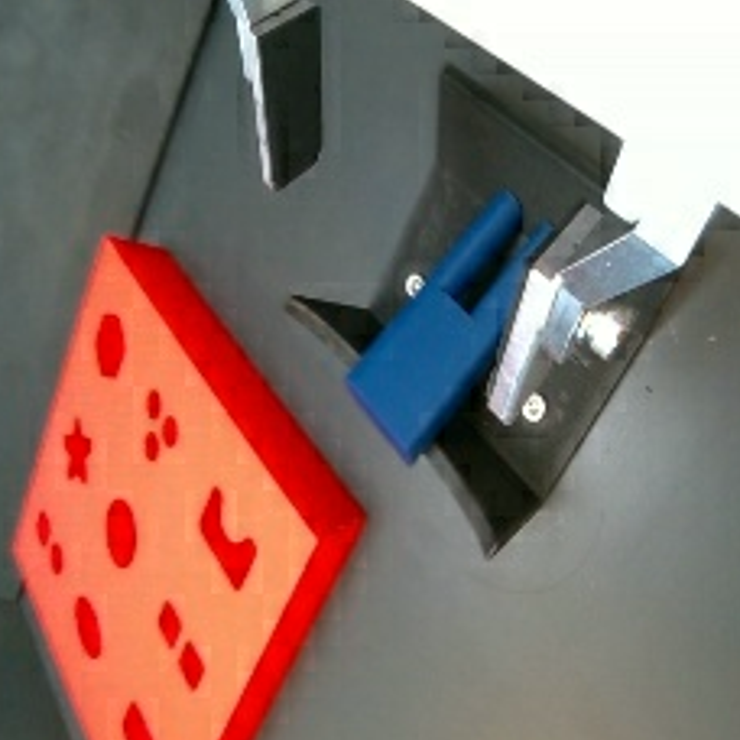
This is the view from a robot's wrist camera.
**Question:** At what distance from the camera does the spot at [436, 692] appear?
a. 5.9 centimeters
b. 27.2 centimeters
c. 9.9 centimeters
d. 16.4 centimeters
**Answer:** b

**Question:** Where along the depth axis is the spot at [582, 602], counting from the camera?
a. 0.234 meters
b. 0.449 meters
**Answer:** a

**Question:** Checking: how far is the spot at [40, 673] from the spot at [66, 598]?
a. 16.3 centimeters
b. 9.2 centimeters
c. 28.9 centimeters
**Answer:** a

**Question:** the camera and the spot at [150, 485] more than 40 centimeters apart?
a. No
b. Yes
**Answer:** a

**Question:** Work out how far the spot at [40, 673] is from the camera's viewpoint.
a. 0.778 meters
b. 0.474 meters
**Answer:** b

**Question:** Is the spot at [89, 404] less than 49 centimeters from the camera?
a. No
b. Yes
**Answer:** b

